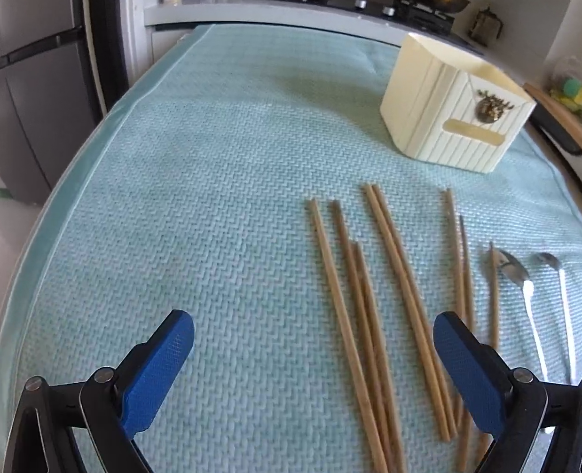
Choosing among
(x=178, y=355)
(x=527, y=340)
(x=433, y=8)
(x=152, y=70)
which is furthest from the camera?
(x=433, y=8)

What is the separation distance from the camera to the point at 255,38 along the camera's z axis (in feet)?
1.68

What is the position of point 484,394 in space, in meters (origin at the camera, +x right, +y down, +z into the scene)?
(0.057, 0.049, 0.064)

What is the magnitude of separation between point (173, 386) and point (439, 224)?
0.26m

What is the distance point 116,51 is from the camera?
542mm

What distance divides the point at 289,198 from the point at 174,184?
0.353 ft

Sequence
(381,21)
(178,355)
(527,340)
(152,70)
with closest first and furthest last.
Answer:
(178,355) < (527,340) < (152,70) < (381,21)

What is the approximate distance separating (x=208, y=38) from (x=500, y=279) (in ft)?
2.15

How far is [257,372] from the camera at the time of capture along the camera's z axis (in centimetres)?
16.8

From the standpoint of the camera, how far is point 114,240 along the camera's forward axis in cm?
20.9

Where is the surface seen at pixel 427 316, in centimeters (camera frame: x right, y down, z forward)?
(10.3, 6.1, 19.8)

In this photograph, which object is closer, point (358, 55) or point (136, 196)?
point (136, 196)

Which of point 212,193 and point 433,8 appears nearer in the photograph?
point 212,193

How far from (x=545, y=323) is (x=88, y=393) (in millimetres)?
351

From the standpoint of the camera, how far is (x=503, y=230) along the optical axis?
0.27 m

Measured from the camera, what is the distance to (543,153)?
426 mm

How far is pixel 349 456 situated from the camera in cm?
13.8

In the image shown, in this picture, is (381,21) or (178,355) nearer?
(178,355)

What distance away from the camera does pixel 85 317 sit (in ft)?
0.55

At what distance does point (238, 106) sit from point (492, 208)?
334 mm

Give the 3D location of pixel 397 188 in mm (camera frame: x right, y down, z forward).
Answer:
(110, -49, 283)

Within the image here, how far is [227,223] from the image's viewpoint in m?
0.23

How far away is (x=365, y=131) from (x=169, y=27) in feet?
2.11
